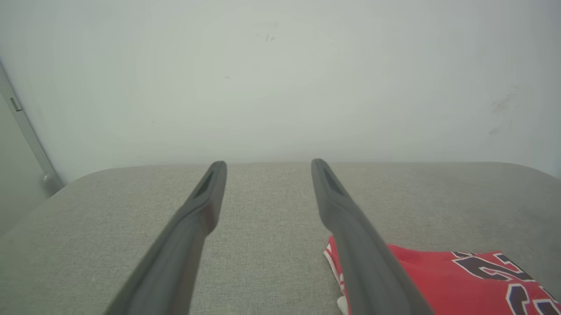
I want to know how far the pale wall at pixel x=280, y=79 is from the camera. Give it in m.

It's 0.566m away.

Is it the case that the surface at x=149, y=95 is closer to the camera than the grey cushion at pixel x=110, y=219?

no

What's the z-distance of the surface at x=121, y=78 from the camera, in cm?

The depth is 53.8cm.

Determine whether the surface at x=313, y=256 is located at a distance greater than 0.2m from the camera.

yes

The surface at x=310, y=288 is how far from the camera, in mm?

The depth is 230mm.

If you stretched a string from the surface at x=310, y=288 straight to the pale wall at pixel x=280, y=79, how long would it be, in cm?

Somewhere around 47.6cm.

